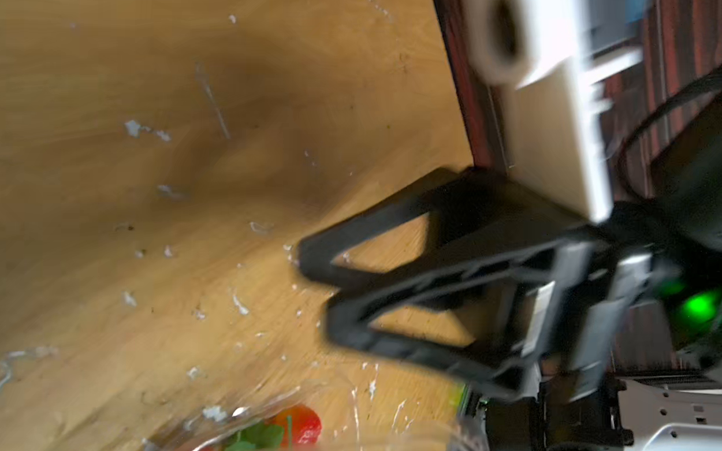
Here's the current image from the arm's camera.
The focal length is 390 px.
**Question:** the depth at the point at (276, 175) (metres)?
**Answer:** 0.238 m

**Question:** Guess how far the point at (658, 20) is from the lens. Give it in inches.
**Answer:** 18.1 in

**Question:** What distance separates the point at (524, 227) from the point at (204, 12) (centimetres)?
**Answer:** 18.4 cm

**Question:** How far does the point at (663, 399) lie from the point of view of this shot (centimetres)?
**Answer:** 29.8 cm

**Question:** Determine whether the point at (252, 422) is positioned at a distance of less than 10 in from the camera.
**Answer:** Yes

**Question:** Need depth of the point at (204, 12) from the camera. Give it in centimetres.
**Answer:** 21.6 cm

